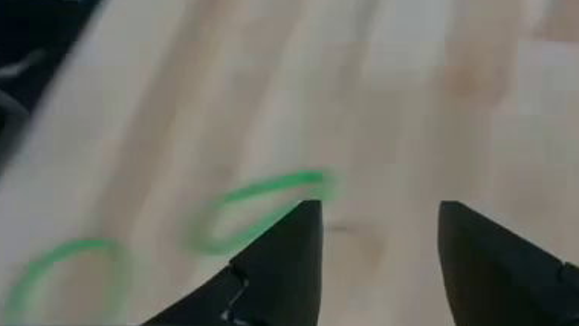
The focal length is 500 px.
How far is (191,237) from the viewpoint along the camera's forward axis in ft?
0.881

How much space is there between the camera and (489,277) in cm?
7.6

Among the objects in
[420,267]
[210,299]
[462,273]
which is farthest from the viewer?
[420,267]

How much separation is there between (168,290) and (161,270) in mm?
11

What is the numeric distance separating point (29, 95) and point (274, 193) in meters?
0.170

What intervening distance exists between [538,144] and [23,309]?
28.0 centimetres

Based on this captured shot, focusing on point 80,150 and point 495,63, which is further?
point 80,150

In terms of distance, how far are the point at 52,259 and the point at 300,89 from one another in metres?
0.162

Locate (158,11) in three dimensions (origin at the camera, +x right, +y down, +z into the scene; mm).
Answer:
(-88, -102, 343)

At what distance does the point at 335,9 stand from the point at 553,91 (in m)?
0.142

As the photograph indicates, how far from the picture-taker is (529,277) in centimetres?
6.8

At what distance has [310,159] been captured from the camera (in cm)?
27.3

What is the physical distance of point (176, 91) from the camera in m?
0.311

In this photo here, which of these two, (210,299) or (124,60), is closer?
(210,299)

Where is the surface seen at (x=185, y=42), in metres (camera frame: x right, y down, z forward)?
(-0.066, -0.078, 0.327)

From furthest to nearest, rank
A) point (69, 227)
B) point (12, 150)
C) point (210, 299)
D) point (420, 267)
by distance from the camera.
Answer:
point (12, 150) → point (69, 227) → point (420, 267) → point (210, 299)

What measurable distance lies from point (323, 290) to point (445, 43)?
0.160 metres

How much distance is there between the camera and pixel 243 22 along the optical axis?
32.5 cm

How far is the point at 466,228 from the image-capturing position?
0.086 metres

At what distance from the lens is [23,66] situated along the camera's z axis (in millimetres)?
328

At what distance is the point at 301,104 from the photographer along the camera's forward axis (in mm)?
289

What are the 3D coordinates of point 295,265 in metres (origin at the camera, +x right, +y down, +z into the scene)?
(0.001, 0.015, 0.075)

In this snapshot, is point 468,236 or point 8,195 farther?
point 8,195
